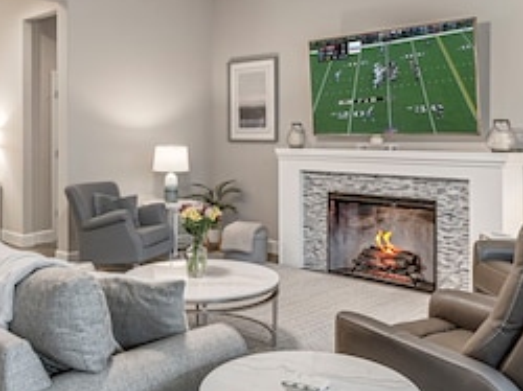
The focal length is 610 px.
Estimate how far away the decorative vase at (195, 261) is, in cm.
358.9
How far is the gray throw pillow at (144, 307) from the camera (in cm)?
201.0
